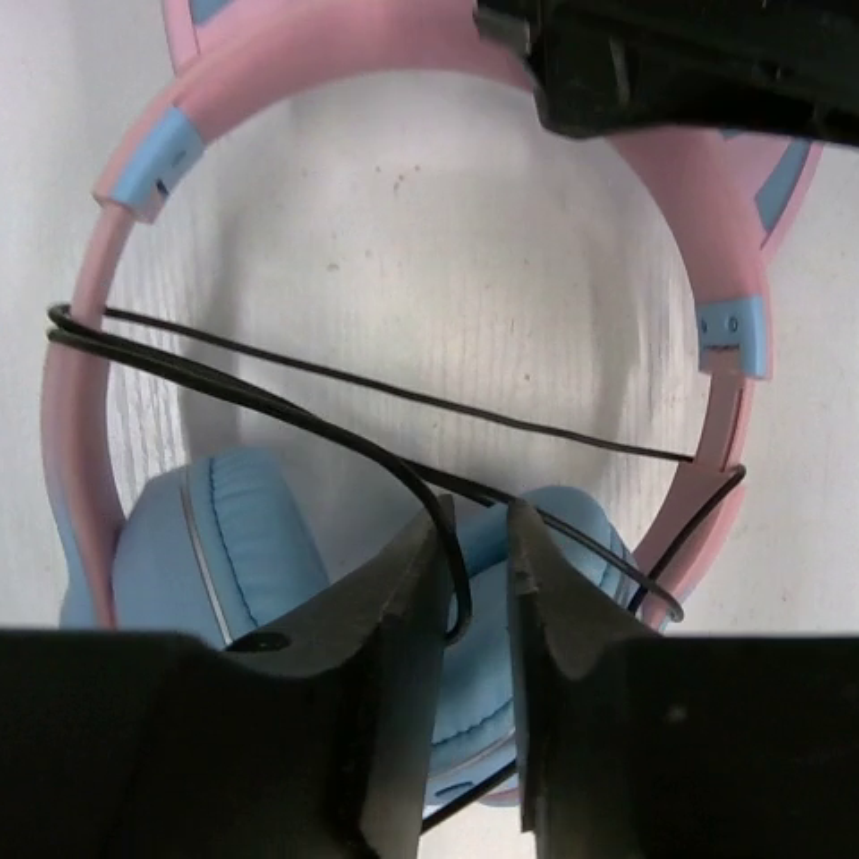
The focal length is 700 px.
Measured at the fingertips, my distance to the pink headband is eleven centimetres.
